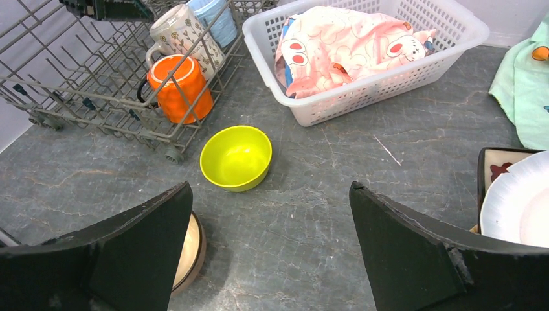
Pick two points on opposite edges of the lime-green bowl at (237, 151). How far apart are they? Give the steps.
Real span: about 10.8 cm
Edge pixels: (203, 148), (268, 166)
Apparent span = sqrt((268 - 203)^2 + (166 - 148)^2) = 67 px
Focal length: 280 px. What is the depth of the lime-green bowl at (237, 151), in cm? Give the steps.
Depth = focal length * real span / apparent span = 280 * 10.8 / 67 = 45.1 cm
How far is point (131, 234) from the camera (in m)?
0.086
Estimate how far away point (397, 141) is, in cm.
45.9
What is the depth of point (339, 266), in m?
0.367
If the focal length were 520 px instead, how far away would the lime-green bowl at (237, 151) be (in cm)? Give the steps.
Depth = focal length * real span / apparent span = 520 * 10.8 / 67 = 83.8 cm
